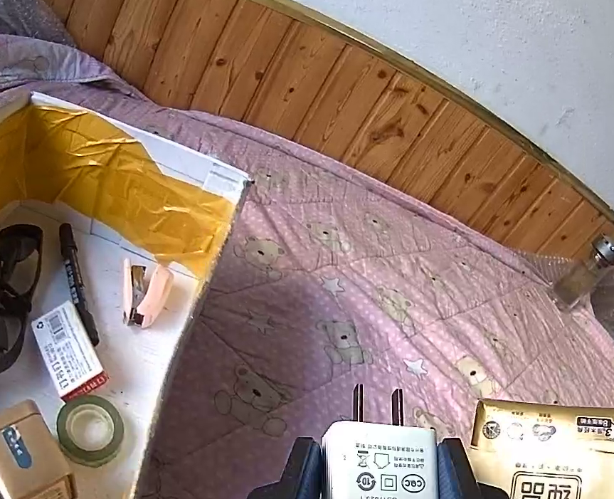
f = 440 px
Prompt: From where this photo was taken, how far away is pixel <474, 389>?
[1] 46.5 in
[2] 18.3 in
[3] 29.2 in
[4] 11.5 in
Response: [2]

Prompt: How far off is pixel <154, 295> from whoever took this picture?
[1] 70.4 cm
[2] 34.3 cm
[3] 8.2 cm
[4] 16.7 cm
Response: [2]

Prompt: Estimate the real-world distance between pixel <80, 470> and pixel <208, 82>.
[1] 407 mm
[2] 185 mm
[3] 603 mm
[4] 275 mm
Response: [3]

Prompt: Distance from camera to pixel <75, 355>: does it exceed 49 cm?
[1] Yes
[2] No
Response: [2]

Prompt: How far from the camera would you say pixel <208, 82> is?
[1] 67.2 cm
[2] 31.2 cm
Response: [1]

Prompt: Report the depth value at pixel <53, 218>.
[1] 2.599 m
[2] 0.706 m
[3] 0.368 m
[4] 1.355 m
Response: [3]

